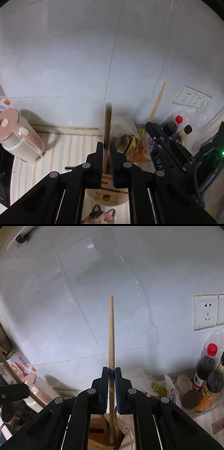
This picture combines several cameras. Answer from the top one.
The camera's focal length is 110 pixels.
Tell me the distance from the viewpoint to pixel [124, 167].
2.7 inches
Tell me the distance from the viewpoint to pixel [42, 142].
10.7 inches
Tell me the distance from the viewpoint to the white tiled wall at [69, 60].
8.2 inches
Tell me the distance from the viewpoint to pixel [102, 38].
7.0 inches
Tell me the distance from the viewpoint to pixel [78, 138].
17.8 inches
